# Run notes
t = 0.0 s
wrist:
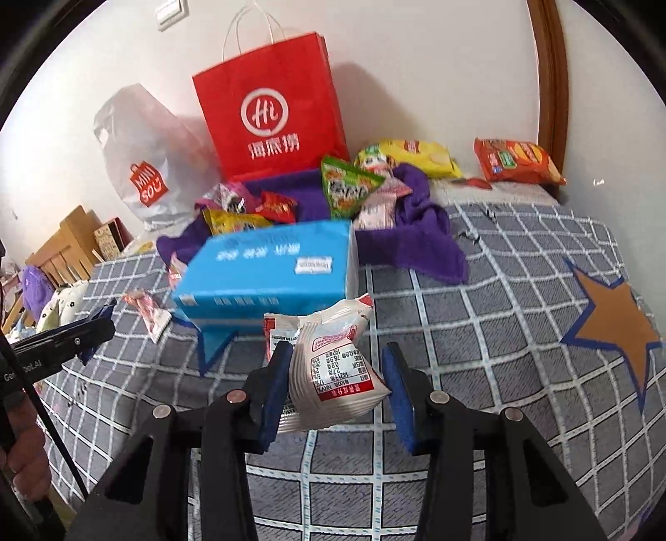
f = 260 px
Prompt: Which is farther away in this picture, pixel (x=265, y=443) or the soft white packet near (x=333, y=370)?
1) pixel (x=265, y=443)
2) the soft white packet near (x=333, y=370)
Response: 2)

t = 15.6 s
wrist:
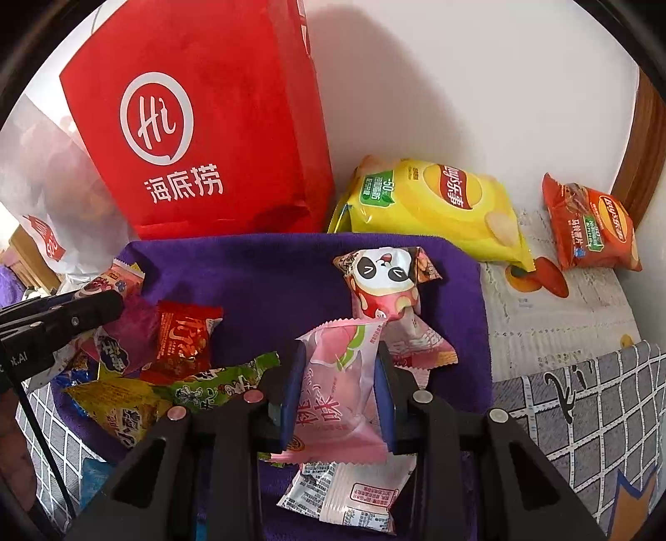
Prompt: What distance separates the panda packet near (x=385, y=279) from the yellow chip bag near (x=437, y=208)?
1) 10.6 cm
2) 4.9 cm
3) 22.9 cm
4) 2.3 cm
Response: 1)

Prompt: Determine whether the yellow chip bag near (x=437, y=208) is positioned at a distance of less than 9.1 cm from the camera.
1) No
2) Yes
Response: 1)

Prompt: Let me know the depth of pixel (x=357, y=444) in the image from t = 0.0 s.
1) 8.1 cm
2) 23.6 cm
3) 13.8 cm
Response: 3)

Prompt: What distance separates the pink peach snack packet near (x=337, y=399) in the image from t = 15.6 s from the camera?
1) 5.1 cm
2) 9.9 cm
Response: 2)

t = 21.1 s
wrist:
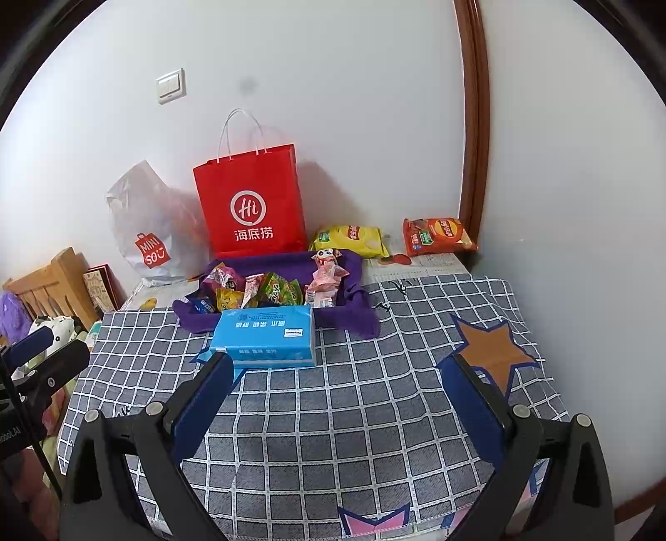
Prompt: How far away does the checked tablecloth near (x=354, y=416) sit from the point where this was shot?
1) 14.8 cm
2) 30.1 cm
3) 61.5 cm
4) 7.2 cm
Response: 2)

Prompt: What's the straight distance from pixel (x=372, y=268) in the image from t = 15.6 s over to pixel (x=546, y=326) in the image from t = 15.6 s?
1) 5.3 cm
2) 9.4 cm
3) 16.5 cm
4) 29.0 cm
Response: 3)

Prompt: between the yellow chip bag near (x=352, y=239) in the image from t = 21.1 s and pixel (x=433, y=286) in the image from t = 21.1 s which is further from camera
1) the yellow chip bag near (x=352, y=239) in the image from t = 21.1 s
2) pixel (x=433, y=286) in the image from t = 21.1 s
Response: 1)

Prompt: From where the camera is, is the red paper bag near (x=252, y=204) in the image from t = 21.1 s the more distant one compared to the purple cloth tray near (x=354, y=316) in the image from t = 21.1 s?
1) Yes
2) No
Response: 1)

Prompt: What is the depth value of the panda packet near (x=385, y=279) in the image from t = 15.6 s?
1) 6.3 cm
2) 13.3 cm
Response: 2)

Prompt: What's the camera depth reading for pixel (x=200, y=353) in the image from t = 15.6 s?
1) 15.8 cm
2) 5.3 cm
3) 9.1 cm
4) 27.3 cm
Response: 1)

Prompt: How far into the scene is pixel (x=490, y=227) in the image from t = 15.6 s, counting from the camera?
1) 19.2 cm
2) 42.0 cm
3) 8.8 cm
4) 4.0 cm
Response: 1)

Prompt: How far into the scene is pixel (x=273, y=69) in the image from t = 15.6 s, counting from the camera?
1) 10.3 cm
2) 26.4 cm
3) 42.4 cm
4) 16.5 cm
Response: 1)

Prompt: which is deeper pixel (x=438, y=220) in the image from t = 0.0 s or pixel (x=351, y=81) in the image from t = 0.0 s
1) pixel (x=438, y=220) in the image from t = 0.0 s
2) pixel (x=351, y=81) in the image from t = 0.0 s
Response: 2)

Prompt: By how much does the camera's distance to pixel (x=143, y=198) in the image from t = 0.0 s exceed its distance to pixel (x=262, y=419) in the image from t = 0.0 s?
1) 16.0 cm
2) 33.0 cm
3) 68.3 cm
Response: 2)

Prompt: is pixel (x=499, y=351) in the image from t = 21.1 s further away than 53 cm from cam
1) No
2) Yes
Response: 1)

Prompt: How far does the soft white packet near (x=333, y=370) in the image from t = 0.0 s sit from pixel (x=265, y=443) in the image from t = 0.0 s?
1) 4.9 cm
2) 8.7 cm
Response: 1)

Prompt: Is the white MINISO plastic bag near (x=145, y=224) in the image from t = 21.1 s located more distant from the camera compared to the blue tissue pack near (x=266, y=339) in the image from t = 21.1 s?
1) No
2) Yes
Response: 2)

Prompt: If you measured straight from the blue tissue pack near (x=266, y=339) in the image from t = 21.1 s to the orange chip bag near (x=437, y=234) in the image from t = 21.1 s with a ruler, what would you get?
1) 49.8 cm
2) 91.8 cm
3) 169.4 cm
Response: 1)

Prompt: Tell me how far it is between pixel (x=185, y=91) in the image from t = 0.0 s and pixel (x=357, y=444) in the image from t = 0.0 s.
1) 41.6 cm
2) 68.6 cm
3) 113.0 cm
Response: 2)

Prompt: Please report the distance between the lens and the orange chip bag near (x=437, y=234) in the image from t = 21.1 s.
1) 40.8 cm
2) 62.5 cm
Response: 2)

